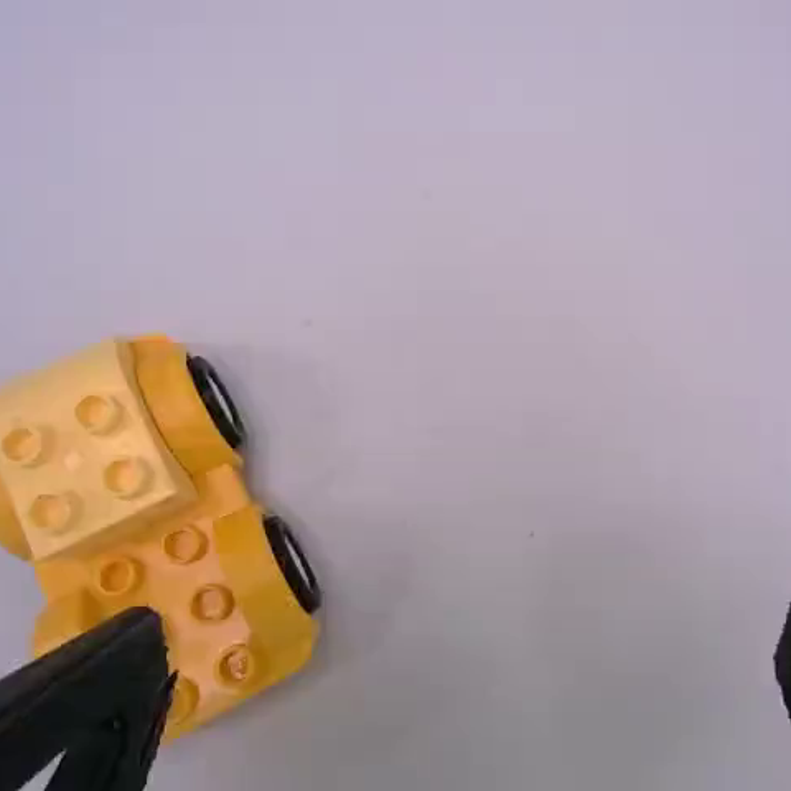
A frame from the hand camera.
Question: How much farther forward along the tool axis is the cab at (x=79, y=450) than the fingertips?
Answer: Approximately 54 millimetres.

Question: How far left or right of the fingertips is the cab at (x=79, y=450)?
Answer: 89 millimetres left, approximately.

